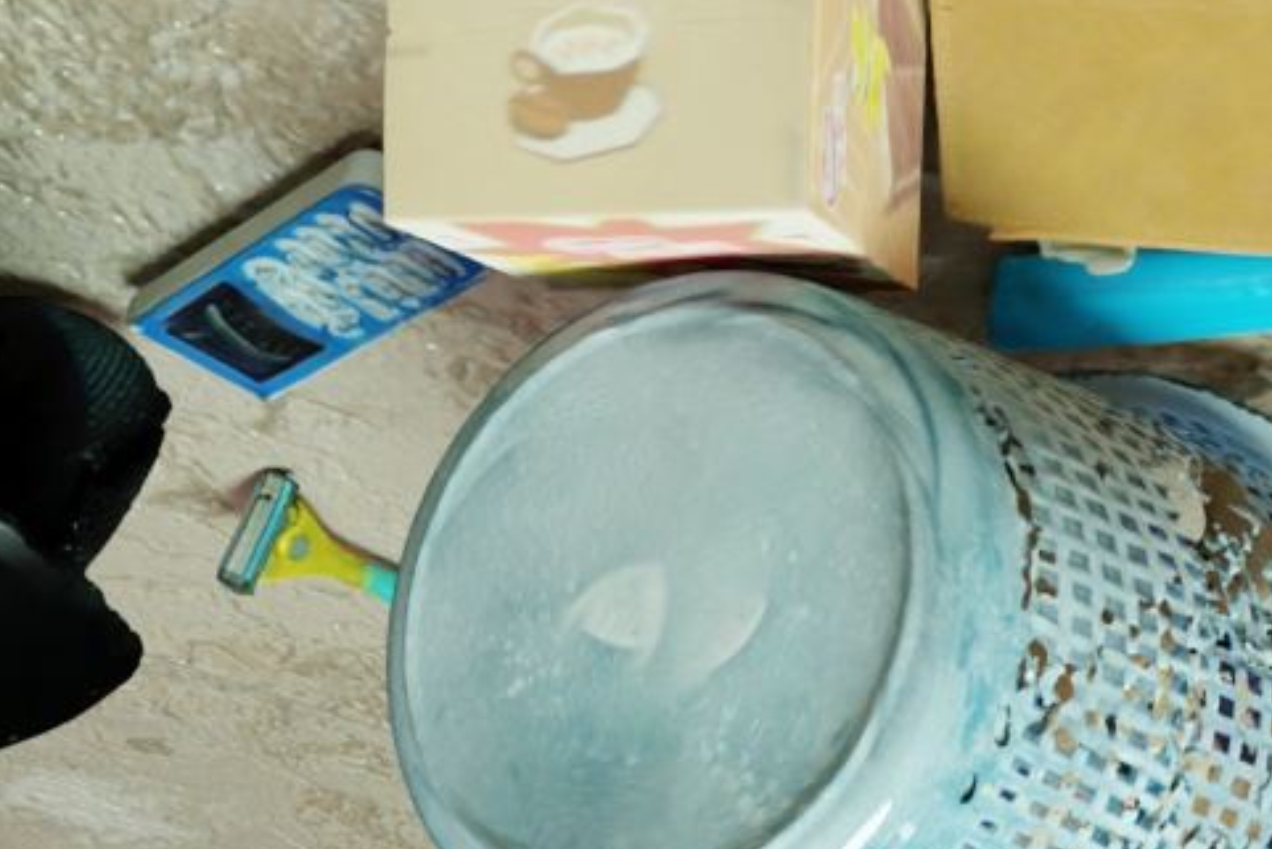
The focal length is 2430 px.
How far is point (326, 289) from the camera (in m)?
0.68
